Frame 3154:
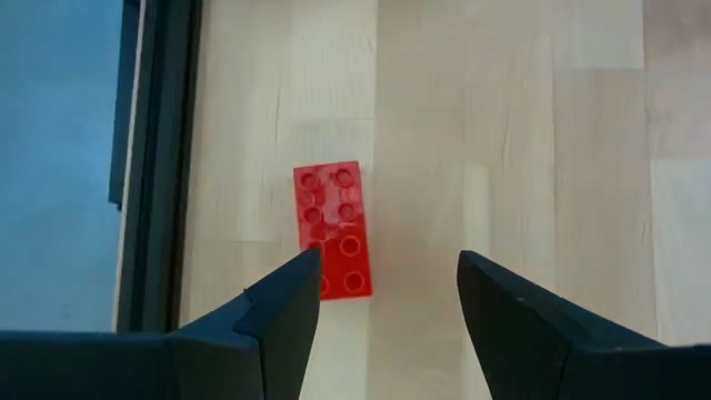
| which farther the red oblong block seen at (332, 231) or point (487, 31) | point (487, 31) |
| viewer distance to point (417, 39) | 196mm |
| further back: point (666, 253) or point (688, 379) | point (666, 253) |
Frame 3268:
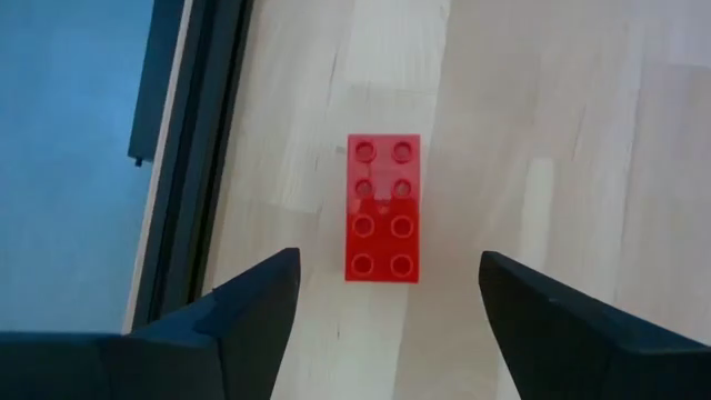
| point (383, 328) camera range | 169mm |
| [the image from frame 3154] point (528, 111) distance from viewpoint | 188mm |
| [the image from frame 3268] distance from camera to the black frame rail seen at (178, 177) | 166mm |
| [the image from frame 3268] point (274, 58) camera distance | 182mm |
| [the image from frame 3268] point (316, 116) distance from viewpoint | 179mm |
